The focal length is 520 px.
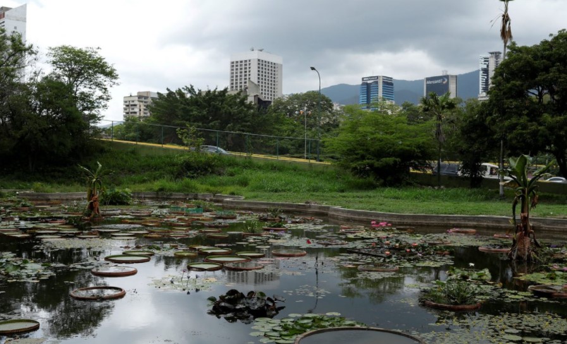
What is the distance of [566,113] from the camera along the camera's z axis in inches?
822

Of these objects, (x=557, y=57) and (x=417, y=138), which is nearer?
(x=557, y=57)

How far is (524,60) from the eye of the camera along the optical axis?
2191 cm

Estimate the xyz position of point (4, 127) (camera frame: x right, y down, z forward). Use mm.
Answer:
(-16254, -2617, 30406)

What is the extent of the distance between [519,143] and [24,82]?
91.1 feet

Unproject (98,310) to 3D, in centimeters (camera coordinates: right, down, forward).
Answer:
(-202, 152, 571)

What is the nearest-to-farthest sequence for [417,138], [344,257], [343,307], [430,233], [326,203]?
[343,307] < [344,257] < [430,233] < [326,203] < [417,138]

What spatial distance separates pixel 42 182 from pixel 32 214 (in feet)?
50.4

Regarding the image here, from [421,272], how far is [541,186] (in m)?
24.0

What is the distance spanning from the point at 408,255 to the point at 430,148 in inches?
812

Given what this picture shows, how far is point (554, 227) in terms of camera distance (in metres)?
14.1

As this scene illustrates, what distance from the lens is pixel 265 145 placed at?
36.5 metres

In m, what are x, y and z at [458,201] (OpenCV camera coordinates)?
(7.38, 1.23, 21.98)

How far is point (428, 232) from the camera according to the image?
13.4 meters

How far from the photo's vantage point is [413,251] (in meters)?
9.72

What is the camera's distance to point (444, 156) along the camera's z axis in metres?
31.4

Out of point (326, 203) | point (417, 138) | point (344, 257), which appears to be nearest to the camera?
point (344, 257)

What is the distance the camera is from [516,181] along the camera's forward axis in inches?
359

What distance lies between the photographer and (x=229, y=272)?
788cm

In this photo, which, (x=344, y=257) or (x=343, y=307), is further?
(x=344, y=257)

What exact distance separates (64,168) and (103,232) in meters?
22.3

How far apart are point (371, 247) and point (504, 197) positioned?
51.2ft

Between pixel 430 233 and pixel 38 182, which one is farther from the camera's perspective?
pixel 38 182
